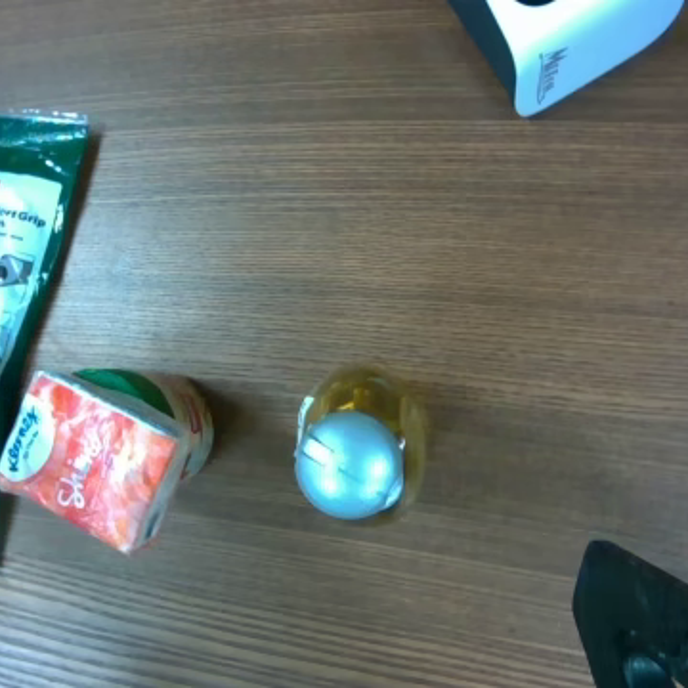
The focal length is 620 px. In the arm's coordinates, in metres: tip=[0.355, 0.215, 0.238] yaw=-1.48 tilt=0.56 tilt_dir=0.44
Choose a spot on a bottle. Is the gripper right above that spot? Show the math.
Bottle: pixel (362, 438)
Where the gripper would land: (338, 493)
Offset right in the picture ≈ 0.006 m
Offset up in the picture ≈ 0.015 m
Picture right, in the arm's axes = (cos(yaw), sin(yaw)) = (cos(-1.48), sin(-1.48)) = (0.091, -0.996)
Picture up, in the arm's axes = (-sin(yaw), cos(yaw)) = (0.996, 0.091)
Move = offset right × picture right + offset up × picture up = 0.006 × (0.091, -0.996) + 0.015 × (0.996, 0.091) = (0.015, -0.005) m
Target = tip + move = (0.355, 0.215) + (0.015, -0.005) = (0.370, 0.210) m
Length of the move = √(0.015² + (-0.005)²) = 0.016 m
Lined up (within 0.02 m)? 0.016 < 0.02, so yes
